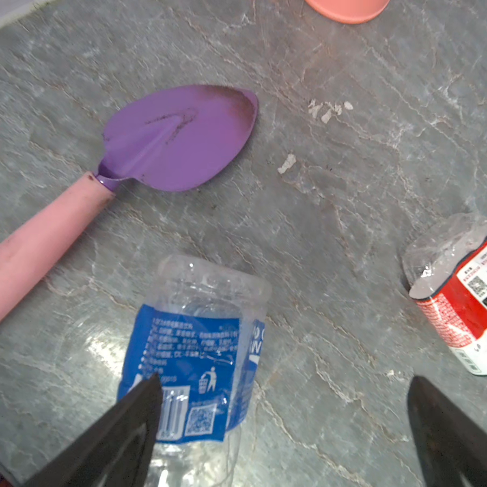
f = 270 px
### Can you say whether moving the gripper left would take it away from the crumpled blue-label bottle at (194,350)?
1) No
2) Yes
1) No

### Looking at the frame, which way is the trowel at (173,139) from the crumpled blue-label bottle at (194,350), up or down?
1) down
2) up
2) up

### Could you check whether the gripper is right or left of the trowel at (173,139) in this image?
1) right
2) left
1) right

